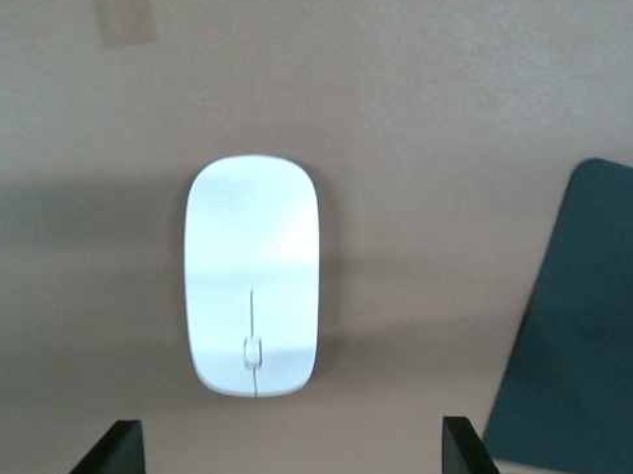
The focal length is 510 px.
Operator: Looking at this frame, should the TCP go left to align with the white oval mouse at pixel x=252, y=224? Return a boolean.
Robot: true
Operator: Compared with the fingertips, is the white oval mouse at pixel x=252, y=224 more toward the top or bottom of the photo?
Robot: The white oval mouse at pixel x=252, y=224 is closer to the top edge than the fingertips.
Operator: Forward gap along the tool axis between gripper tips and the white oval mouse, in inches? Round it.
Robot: Moving straight along its axis, the tool tip reaches the level of the white oval mouse after 2 inches.
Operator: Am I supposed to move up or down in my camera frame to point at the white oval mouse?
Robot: Aiming the end effector at the white oval mouse requires, in the camera image, a move up.
